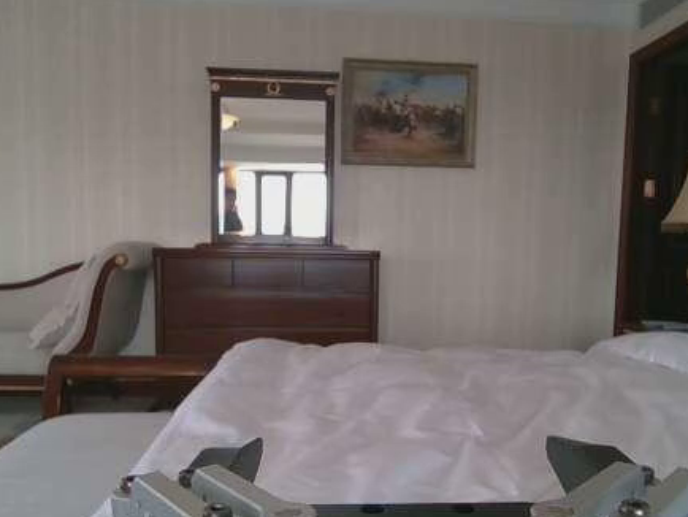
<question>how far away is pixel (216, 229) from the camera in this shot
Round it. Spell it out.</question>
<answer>Three hundred sixty-four centimetres</answer>
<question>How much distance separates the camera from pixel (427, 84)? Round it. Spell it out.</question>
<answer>Three hundred seventy-five centimetres</answer>
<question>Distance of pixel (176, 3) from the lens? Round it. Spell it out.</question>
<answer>Three hundred sixty-six centimetres</answer>
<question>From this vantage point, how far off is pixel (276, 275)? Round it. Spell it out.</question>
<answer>Three hundred twenty-five centimetres</answer>
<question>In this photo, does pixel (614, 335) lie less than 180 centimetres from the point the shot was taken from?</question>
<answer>No</answer>
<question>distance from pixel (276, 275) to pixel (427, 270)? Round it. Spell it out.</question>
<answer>One hundred centimetres</answer>
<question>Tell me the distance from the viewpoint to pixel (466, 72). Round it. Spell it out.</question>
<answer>Three hundred seventy-seven centimetres</answer>
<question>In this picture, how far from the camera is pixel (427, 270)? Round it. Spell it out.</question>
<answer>Three hundred seventy-nine centimetres</answer>
